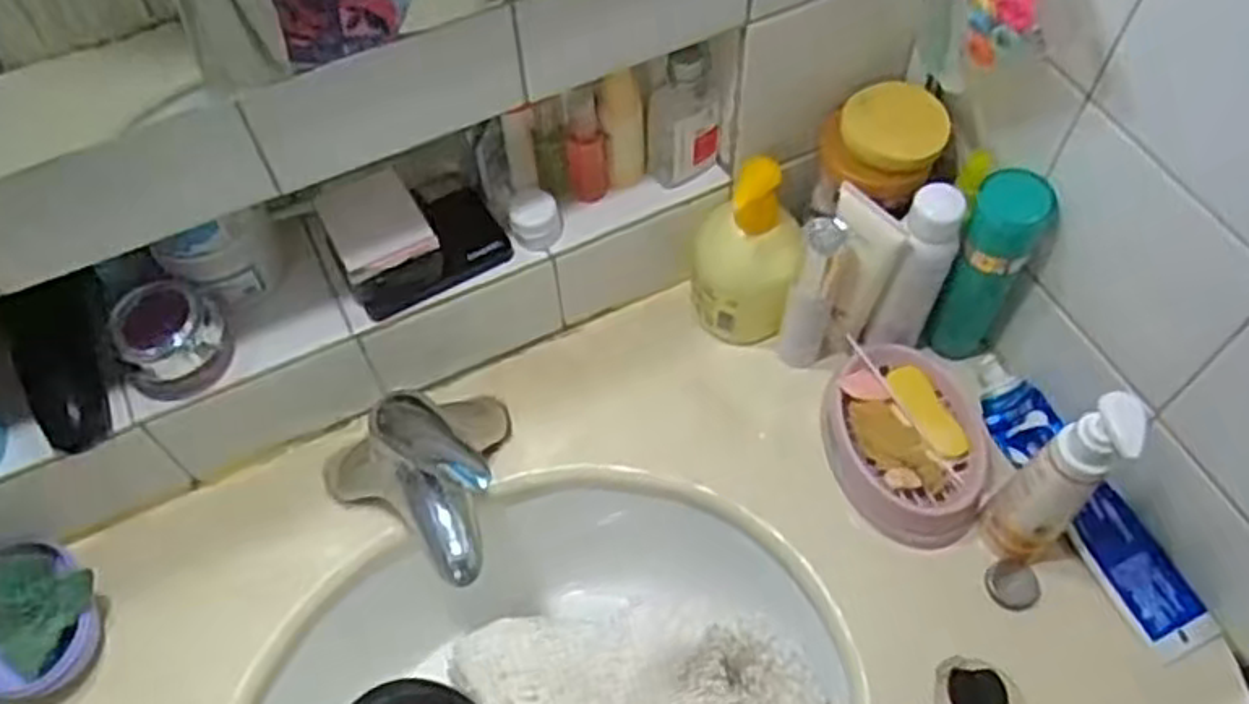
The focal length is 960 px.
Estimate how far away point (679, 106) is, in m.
0.67
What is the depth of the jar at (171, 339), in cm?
63.9
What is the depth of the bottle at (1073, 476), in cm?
60.5
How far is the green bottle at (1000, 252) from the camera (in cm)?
69.4
